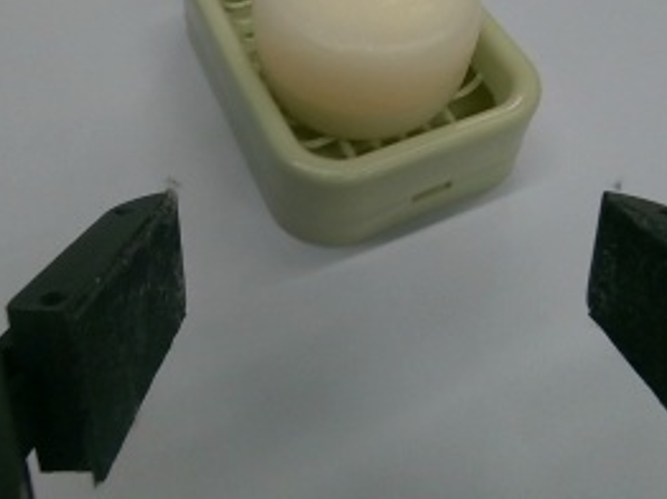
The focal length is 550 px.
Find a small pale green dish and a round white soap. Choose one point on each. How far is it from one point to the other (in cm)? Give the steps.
Small pale green dish: at (344, 187), depth: about 14.4 cm
Round white soap: at (367, 6), depth: about 14.5 cm
Gap across the image: about 4.8 cm
Depth gap = 14.5 - 14.4 = 0.1 cm
Total distance = sqrt(gap across the image^2 + depth gap^2) = sqrt(4.8^2 + 0.1^2) = 4.8 cm
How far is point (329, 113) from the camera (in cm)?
15.3
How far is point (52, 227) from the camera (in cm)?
16.5
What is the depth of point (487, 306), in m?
0.16
